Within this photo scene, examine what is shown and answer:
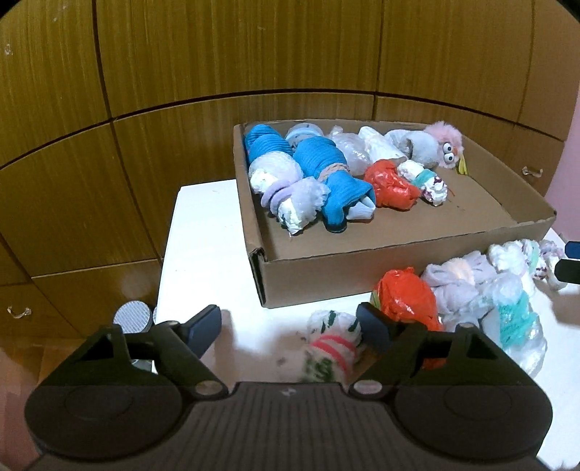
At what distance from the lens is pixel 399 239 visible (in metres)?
0.203

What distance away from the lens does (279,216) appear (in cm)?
20.0

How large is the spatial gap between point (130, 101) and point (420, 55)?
36.7 cm

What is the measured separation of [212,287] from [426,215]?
0.641 ft

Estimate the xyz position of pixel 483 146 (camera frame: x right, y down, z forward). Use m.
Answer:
(0.351, -0.176, 0.368)

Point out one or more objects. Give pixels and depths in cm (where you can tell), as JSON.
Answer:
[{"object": "pink fluffy toy", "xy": [445, 144], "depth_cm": 28.9}, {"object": "cardboard box", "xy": [398, 260], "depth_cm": 14.8}, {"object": "pink band", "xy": [331, 349]}, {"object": "white table", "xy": [202, 246], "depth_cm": 20.0}]

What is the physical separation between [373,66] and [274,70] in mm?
123

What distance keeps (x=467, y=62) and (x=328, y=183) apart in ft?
1.058

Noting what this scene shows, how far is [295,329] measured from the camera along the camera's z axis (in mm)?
150

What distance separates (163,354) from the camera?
7.1cm

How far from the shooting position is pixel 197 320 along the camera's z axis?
0.113 m

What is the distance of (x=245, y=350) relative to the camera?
0.456 ft

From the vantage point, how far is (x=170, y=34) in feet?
0.672

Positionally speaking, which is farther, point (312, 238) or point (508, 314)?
point (312, 238)

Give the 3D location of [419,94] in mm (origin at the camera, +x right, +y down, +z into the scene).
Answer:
(177, -205, 294)

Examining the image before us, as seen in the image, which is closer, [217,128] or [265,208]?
[265,208]

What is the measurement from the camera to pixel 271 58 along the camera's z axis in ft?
0.811

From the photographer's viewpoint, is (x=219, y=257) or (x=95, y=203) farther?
(x=95, y=203)
